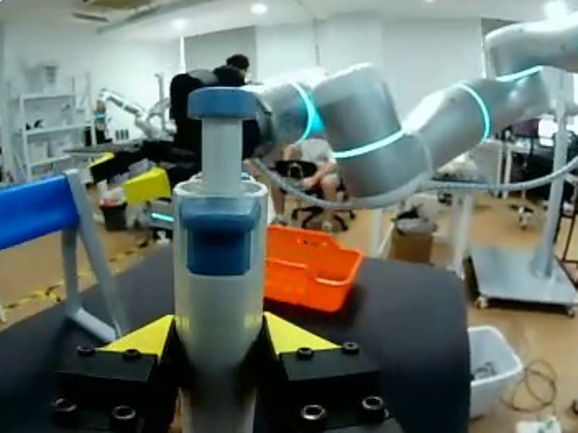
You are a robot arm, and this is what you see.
* **the pipette at (x=219, y=320) camera depth:** 8.5 centimetres.
* **the surface at (x=117, y=319) camera depth:** 43.4 centimetres.
* **the surface at (x=480, y=214) camera depth:** 363.7 centimetres.
* **the surface at (x=219, y=328) camera depth:** 8.6 centimetres.
* **the surface at (x=495, y=99) camera depth:** 43.8 centimetres.
* **the surface at (x=100, y=17) camera depth:** 373.0 centimetres.
* **more remote of the surface at (x=5, y=76) and the surface at (x=412, y=414):** The surface at (x=5, y=76).
* **the pipette at (x=219, y=320)–the surface at (x=5, y=76) distance:** 511.9 centimetres.
